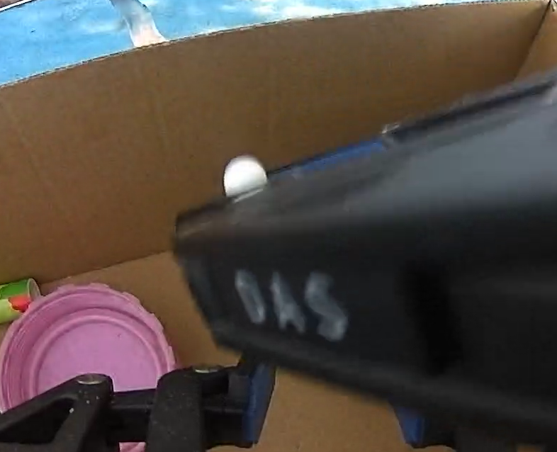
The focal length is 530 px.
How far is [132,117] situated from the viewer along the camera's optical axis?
157 mm

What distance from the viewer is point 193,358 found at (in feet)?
0.663

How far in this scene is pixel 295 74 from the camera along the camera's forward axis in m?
0.161

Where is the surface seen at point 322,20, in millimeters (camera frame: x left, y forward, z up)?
(-12, 145, 59)

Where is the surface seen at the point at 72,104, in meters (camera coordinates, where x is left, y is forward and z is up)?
(0.061, 0.145, 0.035)

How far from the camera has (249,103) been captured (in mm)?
167

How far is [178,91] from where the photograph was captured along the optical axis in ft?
0.505

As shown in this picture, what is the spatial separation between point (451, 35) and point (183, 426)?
14.3 centimetres

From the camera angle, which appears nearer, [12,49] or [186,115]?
[186,115]

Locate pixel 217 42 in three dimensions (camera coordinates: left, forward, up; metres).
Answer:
(0.018, 0.143, 0.052)

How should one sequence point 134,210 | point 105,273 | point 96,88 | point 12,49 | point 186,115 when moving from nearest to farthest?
point 96,88 → point 186,115 → point 134,210 → point 105,273 → point 12,49

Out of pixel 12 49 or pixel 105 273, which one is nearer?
pixel 105 273

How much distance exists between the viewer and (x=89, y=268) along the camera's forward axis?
22.0 cm

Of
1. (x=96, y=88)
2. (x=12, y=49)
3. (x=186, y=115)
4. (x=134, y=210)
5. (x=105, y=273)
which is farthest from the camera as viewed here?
(x=12, y=49)

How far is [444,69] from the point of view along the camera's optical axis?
175 mm

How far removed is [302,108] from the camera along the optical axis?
176mm

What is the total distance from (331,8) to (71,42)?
16.0 centimetres

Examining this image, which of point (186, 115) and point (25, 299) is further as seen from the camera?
point (25, 299)

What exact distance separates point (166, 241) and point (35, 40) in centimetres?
17.5

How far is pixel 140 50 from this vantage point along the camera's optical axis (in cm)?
13.7

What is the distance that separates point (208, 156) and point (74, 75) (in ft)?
0.199

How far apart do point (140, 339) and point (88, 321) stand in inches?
0.88
